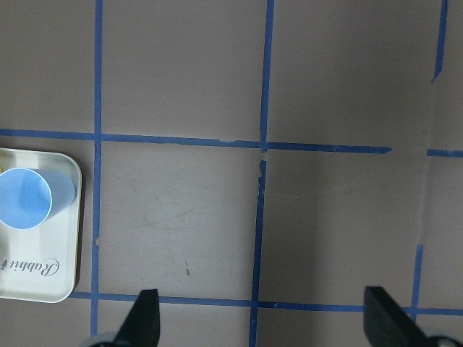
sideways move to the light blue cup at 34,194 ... Left: 30 cm
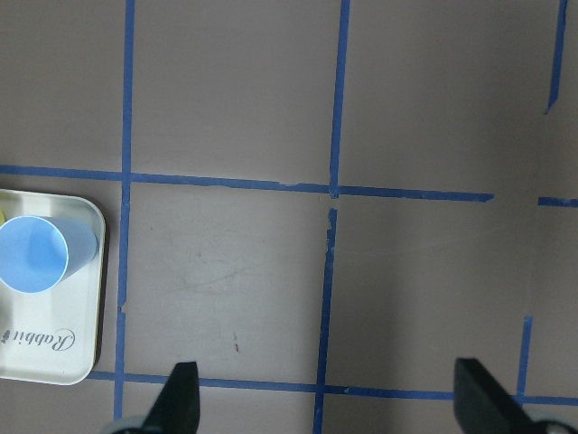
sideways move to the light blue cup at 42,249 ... Left: 29 cm
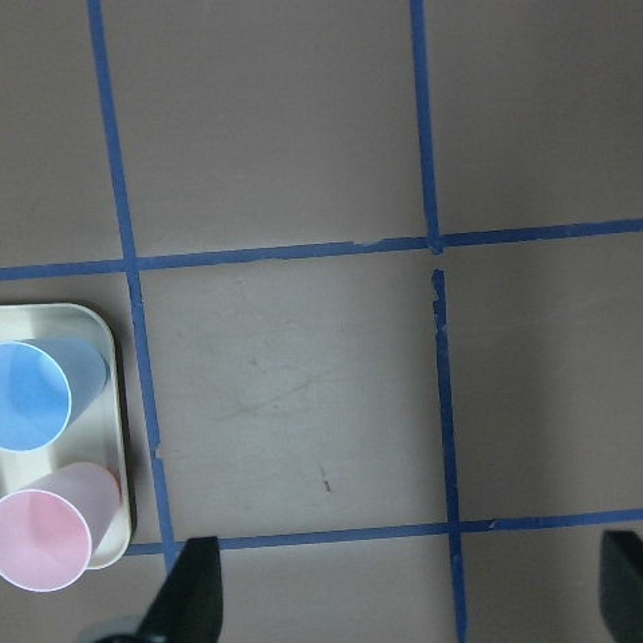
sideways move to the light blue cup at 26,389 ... Left: 25 cm
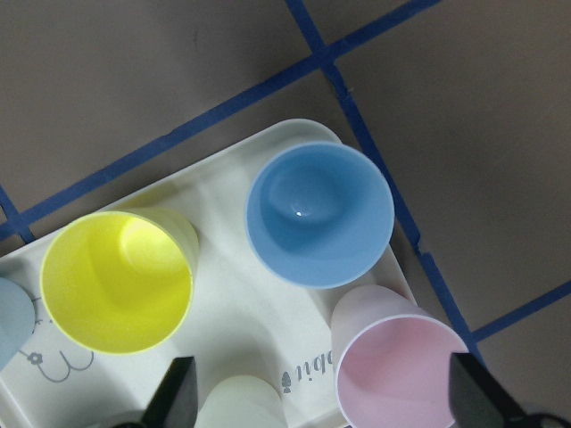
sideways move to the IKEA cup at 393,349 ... Right: 6 cm
